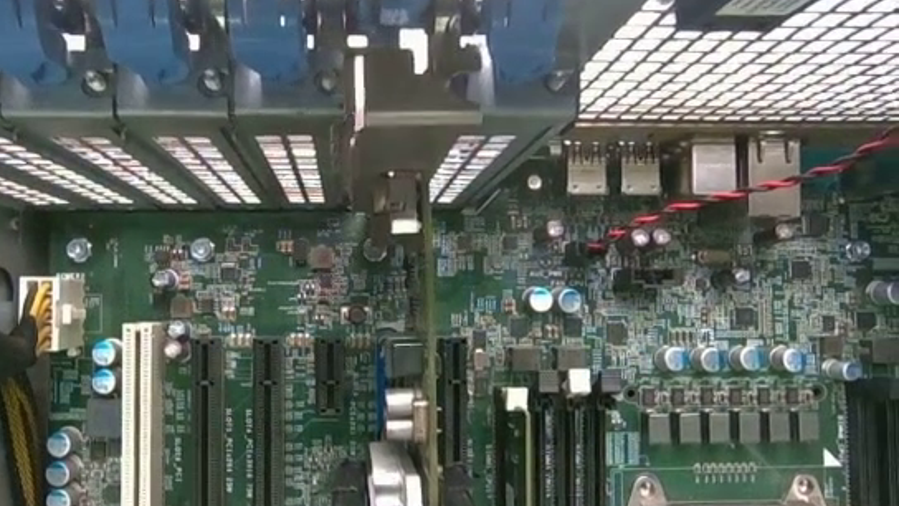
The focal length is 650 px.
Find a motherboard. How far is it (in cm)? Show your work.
Location: (646, 387)
Endpoints: (53, 360), (845, 400)
Size in pixels = sqrt((845 - 53)^2 + (400 - 360)^2) = 793 px
Real size: about 27.5 cm
Depth = focal length * real size / size in pixels = 650 * 27.5 / 793 = 22.5 cm
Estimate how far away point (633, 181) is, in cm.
21.1
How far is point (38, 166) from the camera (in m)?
0.153
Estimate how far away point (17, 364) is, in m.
0.168
